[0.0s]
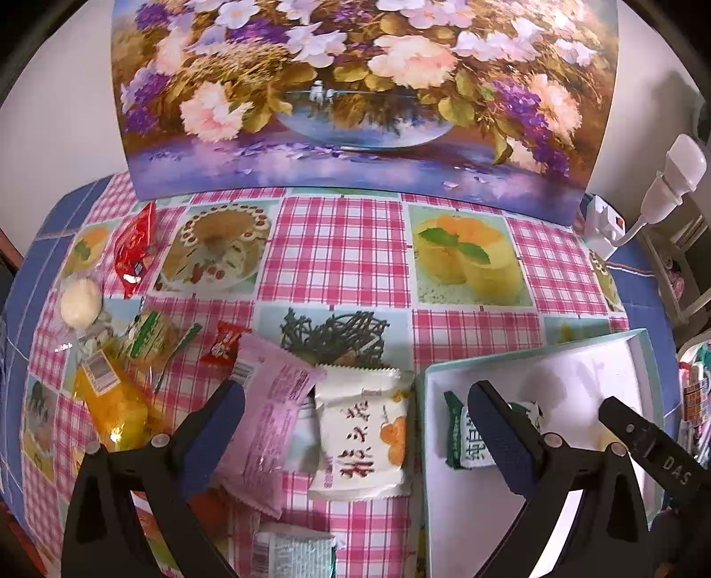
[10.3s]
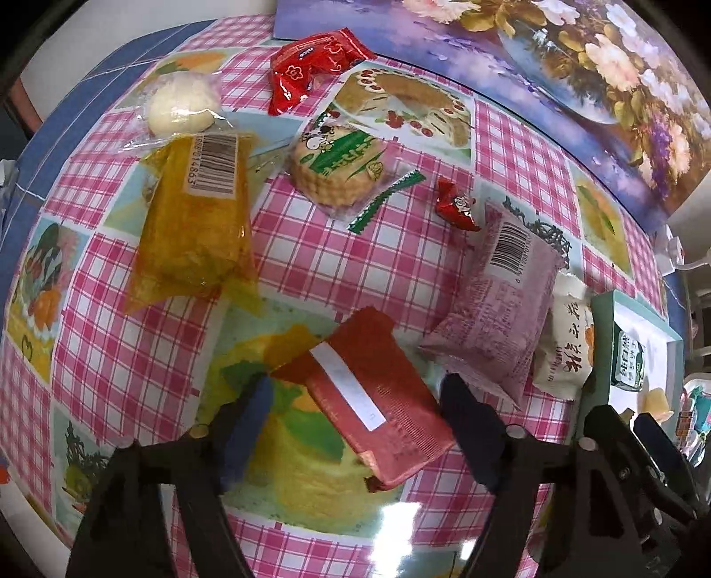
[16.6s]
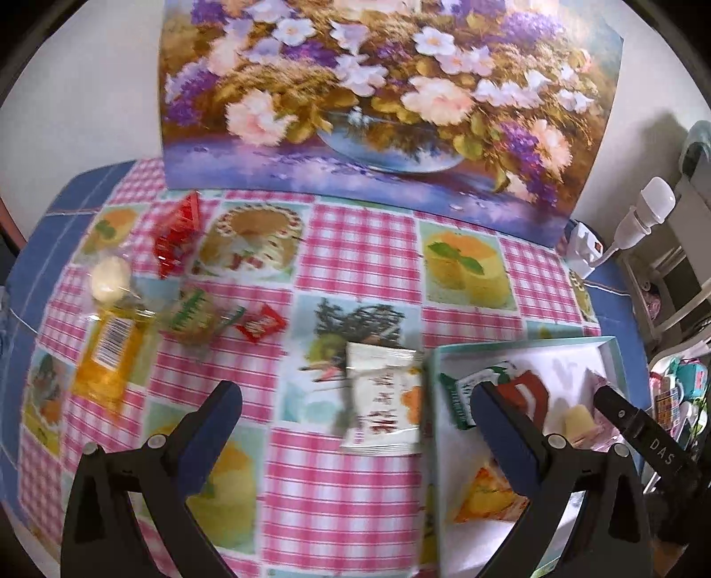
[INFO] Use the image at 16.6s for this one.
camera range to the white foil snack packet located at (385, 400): 7.6 in
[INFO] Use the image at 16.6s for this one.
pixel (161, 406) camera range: 7.1 in
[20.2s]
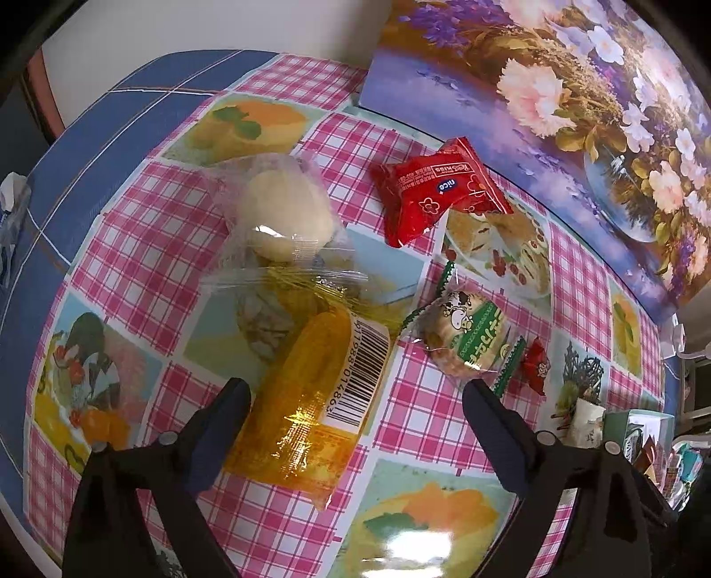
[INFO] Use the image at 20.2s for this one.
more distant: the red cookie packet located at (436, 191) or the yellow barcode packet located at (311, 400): the red cookie packet
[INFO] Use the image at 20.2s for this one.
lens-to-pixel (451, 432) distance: 5.7 in
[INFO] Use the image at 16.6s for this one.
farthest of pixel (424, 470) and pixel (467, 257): pixel (467, 257)
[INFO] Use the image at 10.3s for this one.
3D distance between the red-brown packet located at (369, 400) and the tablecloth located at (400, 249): 3.2 in
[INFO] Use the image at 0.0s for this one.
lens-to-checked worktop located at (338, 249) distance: 9.1 in
